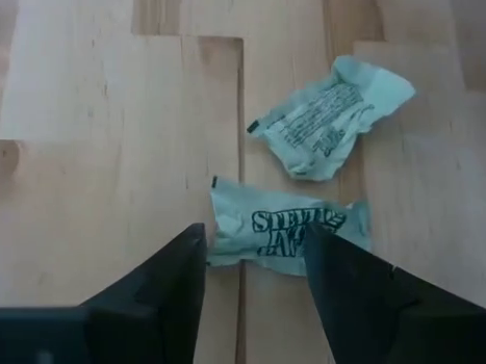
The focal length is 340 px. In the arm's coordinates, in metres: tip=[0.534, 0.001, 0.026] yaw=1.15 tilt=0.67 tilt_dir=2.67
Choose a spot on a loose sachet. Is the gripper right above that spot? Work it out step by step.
Loose sachet: pixel (278, 231)
Where the gripper would land: (256, 238)
Error right in the image ≈ 0.006 m
Error up in the image ≈ 0.002 m
Image right, in the arm's axes = (cos(yaw), sin(yaw)) = (cos(1.15), sin(1.15)) = (0.408, 0.913)
Image up, in the arm's axes = (-sin(yaw), cos(yaw)) = (-0.913, 0.408)
Move = error right × image right + error up × image up = 0.006 × (0.408, 0.913) + 0.002 × (-0.913, 0.408) = (0.001, 0.006) m
Target = tip + move = (0.534, 0.001) + (0.001, 0.006) = (0.535, 0.007) m
Length of the move = √(0.001² + 0.006²) = 0.006 m
Lined up (within 0.02 m)? 0.006 < 0.02, so yes
